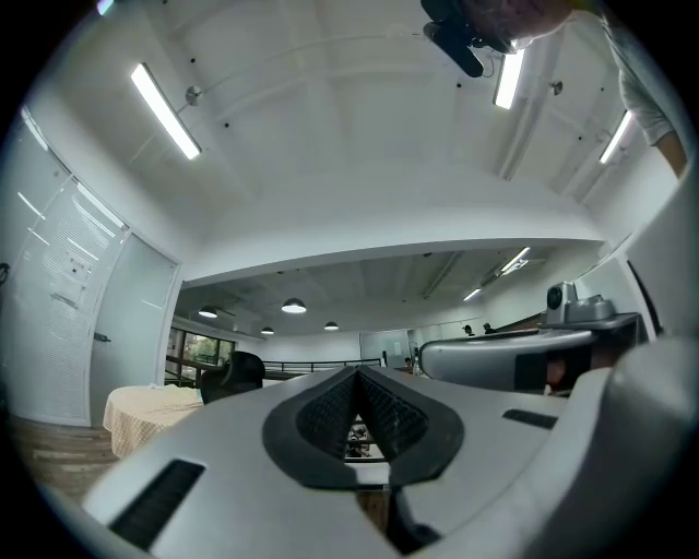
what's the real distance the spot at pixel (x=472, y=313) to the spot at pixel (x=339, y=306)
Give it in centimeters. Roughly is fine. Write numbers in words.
Five hundred sixty-five centimetres

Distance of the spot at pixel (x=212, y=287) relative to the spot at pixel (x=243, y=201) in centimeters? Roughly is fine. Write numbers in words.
Three hundred sixty-six centimetres

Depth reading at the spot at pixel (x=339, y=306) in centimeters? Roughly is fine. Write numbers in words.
Six hundred eighty-four centimetres

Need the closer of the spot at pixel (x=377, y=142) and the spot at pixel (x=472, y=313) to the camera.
The spot at pixel (x=377, y=142)

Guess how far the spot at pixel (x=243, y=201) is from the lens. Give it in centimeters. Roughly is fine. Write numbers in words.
Two hundred forty-five centimetres

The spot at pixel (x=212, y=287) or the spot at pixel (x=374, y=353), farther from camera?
The spot at pixel (x=374, y=353)

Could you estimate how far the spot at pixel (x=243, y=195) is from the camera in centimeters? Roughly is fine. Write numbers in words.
Two hundred thirty-six centimetres

